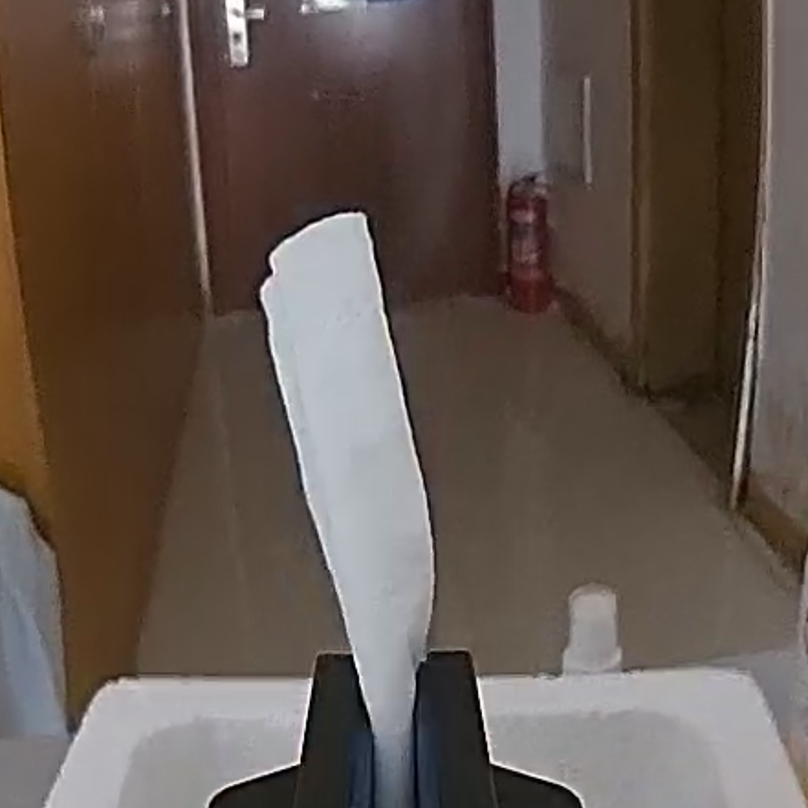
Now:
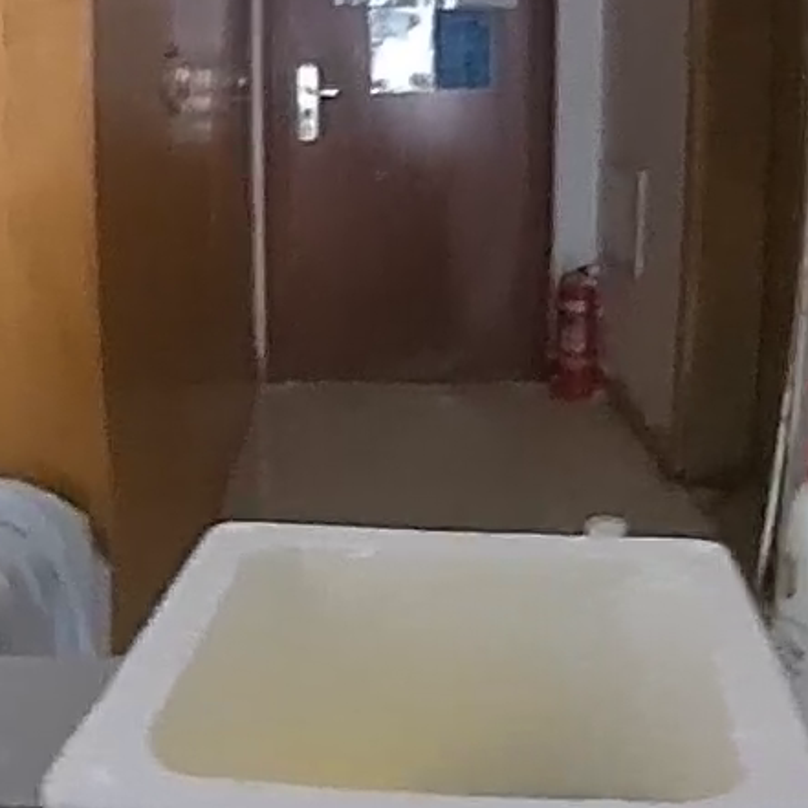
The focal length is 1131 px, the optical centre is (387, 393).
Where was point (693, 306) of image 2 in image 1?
[648, 215]
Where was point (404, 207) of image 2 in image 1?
[342, 127]
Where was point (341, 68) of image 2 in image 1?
out of view
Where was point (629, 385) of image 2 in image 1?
[585, 297]
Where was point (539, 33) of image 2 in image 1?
out of view
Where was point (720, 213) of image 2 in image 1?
[671, 118]
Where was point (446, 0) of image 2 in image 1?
out of view
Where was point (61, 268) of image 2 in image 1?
out of view
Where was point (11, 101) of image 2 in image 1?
out of view
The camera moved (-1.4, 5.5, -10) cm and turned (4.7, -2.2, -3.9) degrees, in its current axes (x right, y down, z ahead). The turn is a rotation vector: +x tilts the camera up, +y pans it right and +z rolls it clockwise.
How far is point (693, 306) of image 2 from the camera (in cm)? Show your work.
Same point in image 1: (648, 215)
Lens distortion: too large to triangulate
Depth ≈ 293.8 cm
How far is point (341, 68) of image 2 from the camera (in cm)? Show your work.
Same point in image 1: out of view, so can't triangulate
Depth ≈ 381.5 cm
